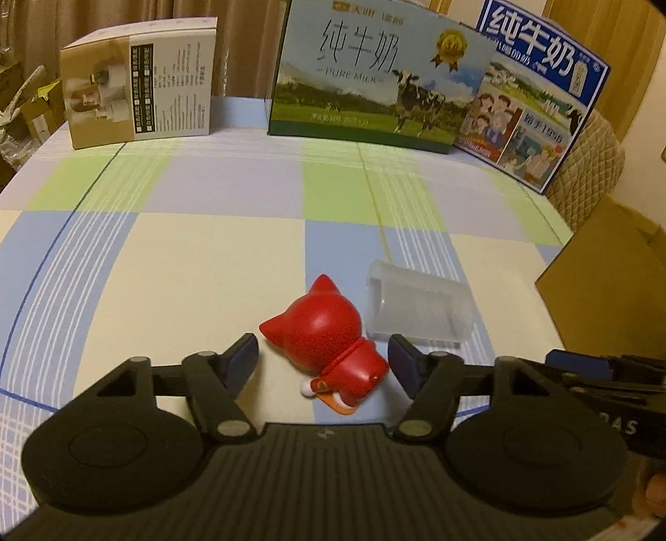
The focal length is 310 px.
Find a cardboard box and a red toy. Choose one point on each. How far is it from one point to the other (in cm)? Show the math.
Cardboard box: at (135, 81), depth ~ 24.0 cm
Red toy: at (317, 333), depth ~ 15.0 cm
Gap in the image plane ~ 30.0 cm
Depth gap = 24.0 - 15.0 = 9.0 cm
Straight-line distance = sqrt(gap in the image plane**2 + depth gap**2) = sqrt(30.0**2 + 9.0**2) = 31.3 cm
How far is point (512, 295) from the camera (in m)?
0.259
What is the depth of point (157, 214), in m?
0.232
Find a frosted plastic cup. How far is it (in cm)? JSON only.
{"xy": [417, 305], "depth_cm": 19.2}
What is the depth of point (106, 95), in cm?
23.7
